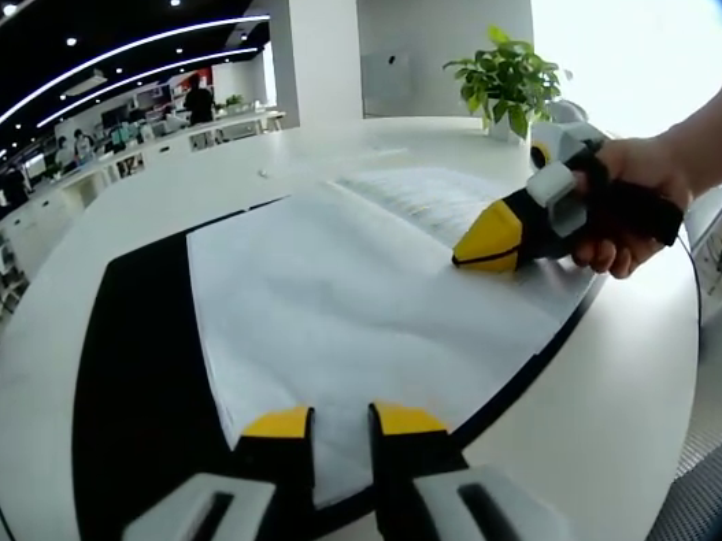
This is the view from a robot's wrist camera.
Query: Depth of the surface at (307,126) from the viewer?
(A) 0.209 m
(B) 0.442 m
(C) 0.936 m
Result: C
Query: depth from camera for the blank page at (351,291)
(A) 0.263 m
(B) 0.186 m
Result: B
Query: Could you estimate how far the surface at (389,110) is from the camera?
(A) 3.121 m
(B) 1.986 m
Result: A
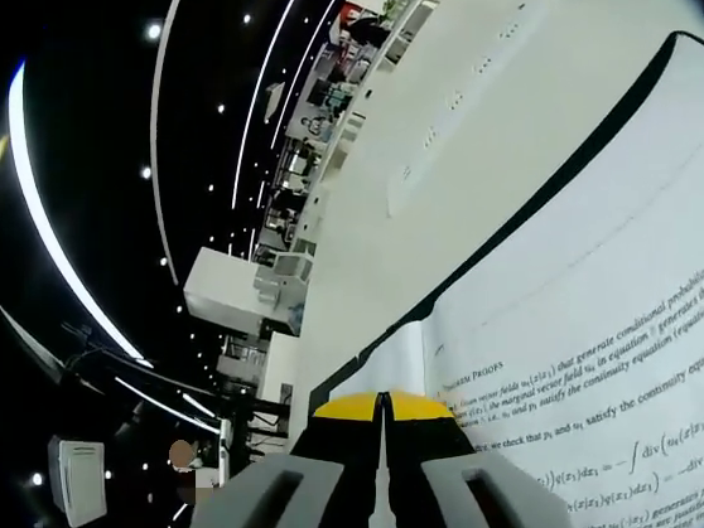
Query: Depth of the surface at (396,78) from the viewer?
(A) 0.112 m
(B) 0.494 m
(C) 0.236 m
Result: B
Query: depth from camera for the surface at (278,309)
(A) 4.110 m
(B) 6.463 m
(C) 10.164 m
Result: A
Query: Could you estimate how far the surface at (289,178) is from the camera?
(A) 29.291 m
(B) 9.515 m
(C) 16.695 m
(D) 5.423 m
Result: D
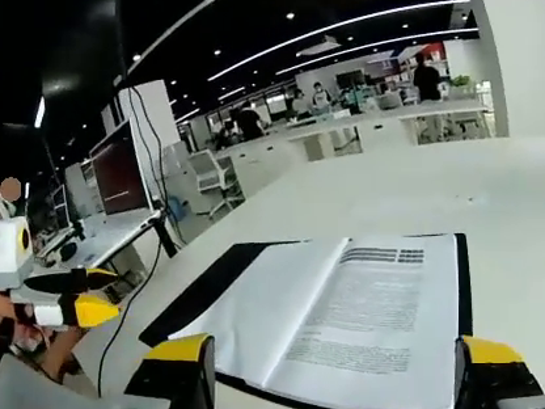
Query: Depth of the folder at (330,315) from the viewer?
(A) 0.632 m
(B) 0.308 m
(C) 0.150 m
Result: B
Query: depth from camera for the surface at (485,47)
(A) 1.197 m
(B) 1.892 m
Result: B
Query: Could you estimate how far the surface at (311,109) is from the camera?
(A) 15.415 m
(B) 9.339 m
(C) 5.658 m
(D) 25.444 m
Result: C
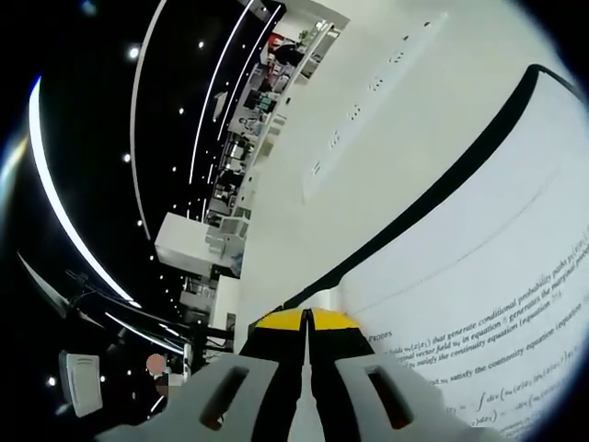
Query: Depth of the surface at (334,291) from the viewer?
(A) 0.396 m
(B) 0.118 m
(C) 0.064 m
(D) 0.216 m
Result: B
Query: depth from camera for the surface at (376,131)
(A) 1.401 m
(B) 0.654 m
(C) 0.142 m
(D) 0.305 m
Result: C
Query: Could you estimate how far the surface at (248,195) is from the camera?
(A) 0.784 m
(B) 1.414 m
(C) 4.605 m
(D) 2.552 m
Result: D
